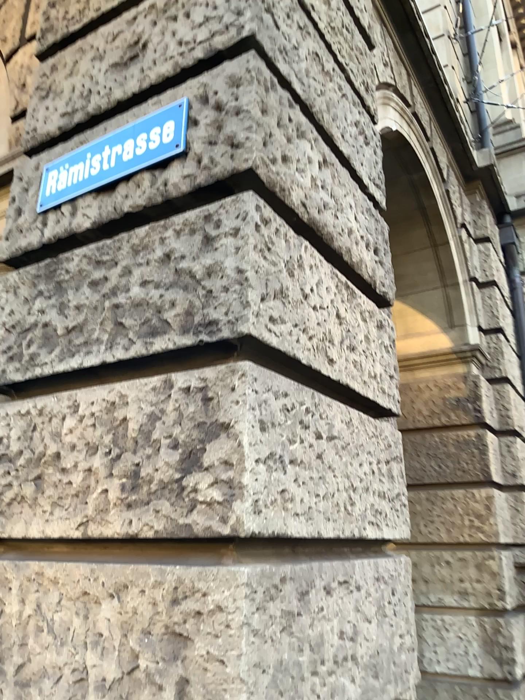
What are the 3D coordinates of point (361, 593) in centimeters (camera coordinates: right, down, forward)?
(32, 80, 186)

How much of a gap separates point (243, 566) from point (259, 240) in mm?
890

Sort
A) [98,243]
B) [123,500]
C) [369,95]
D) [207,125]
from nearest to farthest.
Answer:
[123,500] < [207,125] < [98,243] < [369,95]

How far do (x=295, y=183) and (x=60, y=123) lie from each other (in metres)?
1.05

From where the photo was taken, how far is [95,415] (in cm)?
174

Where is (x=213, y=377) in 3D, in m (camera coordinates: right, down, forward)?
(-0.13, 0.09, 1.56)

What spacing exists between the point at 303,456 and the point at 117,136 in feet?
4.23

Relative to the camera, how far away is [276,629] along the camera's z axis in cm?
140

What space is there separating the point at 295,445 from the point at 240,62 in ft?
4.05

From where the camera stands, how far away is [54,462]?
1792 millimetres

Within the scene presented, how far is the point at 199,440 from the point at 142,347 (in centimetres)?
37

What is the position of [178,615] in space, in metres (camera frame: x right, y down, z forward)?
(-0.20, 0.65, 1.39)

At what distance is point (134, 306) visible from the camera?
1.78 meters

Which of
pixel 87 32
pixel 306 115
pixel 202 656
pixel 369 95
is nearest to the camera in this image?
pixel 202 656

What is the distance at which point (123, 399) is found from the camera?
5.56 ft

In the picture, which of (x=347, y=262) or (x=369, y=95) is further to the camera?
(x=369, y=95)

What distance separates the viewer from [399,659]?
2.04 m

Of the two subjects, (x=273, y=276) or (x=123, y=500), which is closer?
(x=123, y=500)

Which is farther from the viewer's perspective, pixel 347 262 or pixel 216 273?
pixel 347 262

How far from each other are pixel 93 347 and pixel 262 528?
31.2 inches

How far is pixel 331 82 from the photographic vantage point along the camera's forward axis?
247cm

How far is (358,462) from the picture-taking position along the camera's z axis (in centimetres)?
203

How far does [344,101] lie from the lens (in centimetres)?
262
